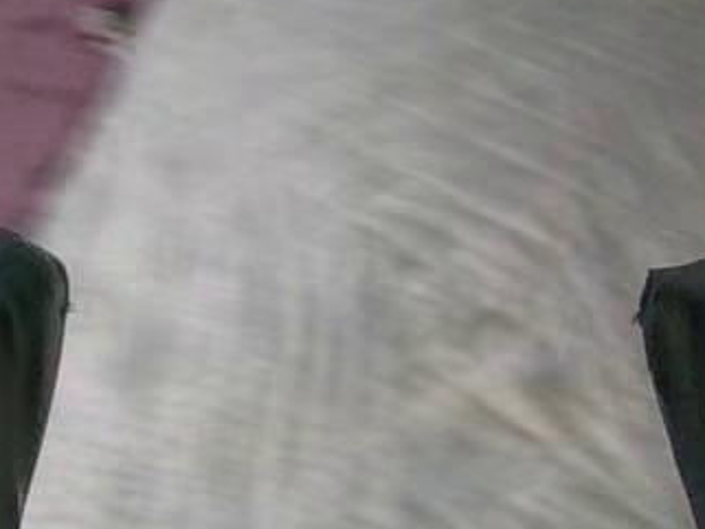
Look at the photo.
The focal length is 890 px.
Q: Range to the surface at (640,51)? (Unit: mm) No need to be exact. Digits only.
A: 1083
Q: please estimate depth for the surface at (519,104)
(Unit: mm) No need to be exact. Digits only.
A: 957
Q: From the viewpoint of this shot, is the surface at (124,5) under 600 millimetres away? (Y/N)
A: N
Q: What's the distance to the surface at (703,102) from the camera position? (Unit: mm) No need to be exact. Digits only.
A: 1002
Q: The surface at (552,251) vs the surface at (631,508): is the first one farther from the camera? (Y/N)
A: Y
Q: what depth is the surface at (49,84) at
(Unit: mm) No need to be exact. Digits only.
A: 861
